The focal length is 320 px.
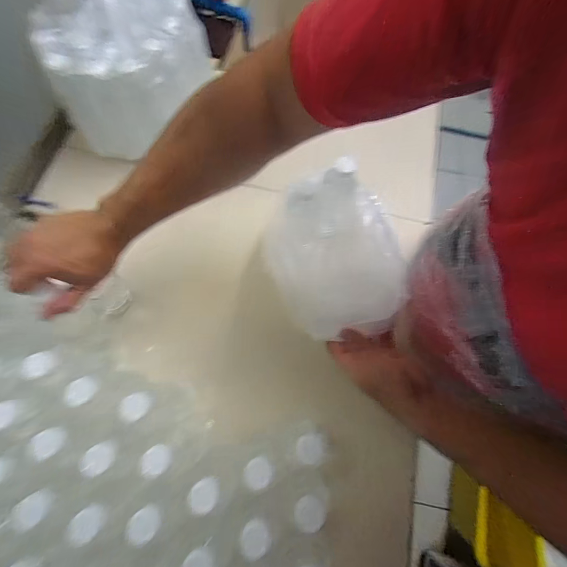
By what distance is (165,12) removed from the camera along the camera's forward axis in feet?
1.70

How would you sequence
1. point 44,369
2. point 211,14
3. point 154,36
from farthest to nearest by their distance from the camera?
point 211,14, point 154,36, point 44,369

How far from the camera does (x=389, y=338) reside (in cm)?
39.4

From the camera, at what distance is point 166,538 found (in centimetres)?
33.3

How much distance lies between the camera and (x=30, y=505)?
11.91 inches

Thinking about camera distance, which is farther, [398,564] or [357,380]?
[398,564]

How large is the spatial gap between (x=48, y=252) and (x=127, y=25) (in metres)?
0.42

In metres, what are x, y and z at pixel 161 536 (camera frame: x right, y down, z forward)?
(-0.129, 0.268, 0.334)

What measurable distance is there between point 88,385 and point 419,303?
0.39 m

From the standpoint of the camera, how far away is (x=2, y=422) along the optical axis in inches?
12.85

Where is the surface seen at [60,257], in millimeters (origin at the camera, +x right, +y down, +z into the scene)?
(-236, -27, 334)

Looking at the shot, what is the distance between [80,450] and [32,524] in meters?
0.07

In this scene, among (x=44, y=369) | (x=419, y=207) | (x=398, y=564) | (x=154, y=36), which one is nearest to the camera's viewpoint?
(x=44, y=369)

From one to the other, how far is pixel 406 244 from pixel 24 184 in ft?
2.48

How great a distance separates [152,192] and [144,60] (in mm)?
298

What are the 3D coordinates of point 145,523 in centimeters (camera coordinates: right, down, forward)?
(-13.1, 22.9, 30.1)

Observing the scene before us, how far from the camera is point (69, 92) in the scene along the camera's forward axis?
0.51 meters

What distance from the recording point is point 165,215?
0.36 metres

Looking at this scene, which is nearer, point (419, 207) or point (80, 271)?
point (80, 271)

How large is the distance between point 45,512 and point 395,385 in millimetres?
385

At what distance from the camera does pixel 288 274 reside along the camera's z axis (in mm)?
482

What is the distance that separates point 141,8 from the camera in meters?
0.51

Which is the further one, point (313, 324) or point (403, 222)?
point (403, 222)
